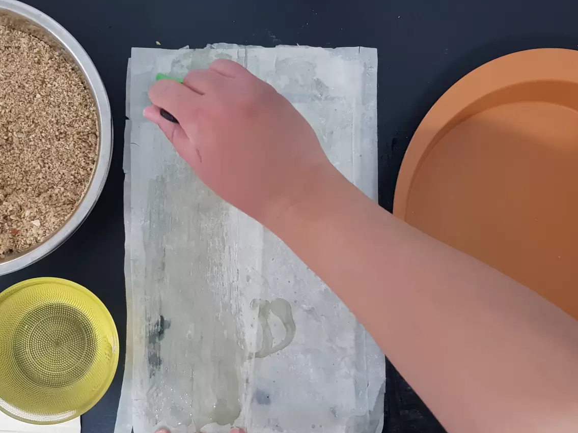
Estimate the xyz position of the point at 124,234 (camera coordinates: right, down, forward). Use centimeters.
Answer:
(-20, 2, 57)

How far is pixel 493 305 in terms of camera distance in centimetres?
36

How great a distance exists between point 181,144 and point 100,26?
0.23 meters

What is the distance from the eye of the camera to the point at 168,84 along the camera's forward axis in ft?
1.58

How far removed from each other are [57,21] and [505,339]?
60cm

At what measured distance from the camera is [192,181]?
588mm

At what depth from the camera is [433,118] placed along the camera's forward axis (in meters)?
0.56

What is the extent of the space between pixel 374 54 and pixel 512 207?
0.26 metres

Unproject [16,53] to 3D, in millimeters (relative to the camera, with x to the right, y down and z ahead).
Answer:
(-310, -185, 520)

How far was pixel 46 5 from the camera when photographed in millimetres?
581

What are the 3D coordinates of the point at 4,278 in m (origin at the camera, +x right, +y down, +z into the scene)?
(-0.34, 0.07, 0.55)

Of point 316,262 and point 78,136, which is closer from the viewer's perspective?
point 316,262

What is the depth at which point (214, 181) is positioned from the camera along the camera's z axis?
478 mm

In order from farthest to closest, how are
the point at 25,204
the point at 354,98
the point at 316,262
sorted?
the point at 354,98, the point at 25,204, the point at 316,262

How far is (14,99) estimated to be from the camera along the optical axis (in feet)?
1.69

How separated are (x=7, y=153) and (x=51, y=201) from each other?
0.24 feet

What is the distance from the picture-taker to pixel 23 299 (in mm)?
514

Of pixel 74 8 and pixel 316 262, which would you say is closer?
pixel 316 262

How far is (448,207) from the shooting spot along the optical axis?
1.98 ft

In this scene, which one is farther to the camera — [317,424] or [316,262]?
[317,424]

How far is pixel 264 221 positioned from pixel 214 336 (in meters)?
0.19

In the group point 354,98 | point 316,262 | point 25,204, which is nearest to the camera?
point 316,262

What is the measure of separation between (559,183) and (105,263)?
57cm
